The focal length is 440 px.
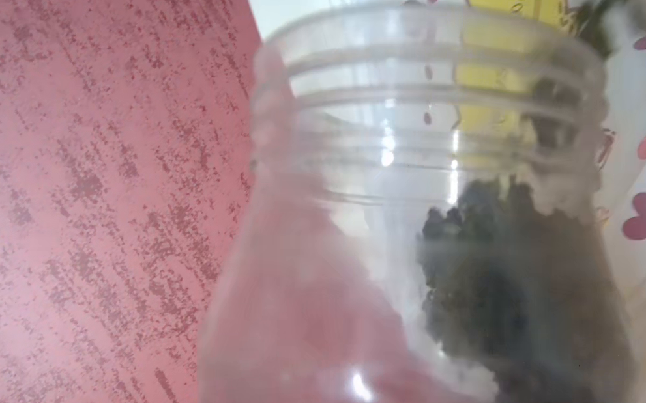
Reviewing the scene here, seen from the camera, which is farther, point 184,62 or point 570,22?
point 184,62

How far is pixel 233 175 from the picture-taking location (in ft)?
1.510

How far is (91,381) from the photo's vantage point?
429 millimetres

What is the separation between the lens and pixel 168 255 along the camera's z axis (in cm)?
44.5

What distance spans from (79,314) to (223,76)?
0.240m

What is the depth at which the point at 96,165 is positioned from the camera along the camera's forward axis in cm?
42.8

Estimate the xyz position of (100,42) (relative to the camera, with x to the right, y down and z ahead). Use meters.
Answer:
(-0.178, -0.119, 0.428)

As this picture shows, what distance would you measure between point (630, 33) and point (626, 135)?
0.177ft

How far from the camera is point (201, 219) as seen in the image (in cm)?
45.3

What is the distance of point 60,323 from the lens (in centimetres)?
42.1

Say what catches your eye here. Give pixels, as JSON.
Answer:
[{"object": "jar", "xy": [410, 354]}]

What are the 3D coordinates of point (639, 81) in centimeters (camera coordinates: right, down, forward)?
(15.0, -5.3, 19.4)

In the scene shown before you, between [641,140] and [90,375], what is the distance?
465 millimetres

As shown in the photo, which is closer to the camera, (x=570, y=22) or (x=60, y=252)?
(x=570, y=22)

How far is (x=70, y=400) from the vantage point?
42.5 cm

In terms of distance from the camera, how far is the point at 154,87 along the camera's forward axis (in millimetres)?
440
